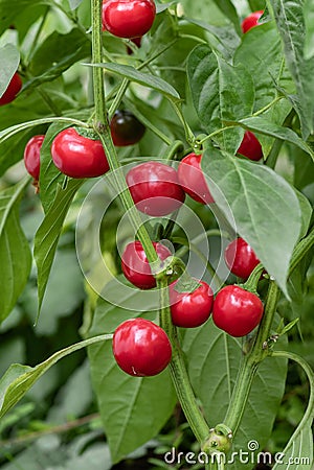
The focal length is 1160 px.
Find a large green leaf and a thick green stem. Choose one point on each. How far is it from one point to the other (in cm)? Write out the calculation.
Large green leaf: pixel (124, 391), depth: about 67.2 cm
Thick green stem: pixel (180, 369), depth: about 50.1 cm
Gap in the image plane: about 4.4 cm
Depth gap = 67.2 - 50.1 = 17.1 cm
Straight-line distance = sqrt(gap in the image plane^2 + depth gap^2) = sqrt(4.4^2 + 17.1^2) = 17.7 cm
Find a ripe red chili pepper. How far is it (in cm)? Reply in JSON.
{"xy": [79, 155], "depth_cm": 49.2}
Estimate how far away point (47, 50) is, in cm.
64.7
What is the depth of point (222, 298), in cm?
50.2
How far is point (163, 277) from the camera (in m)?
0.488
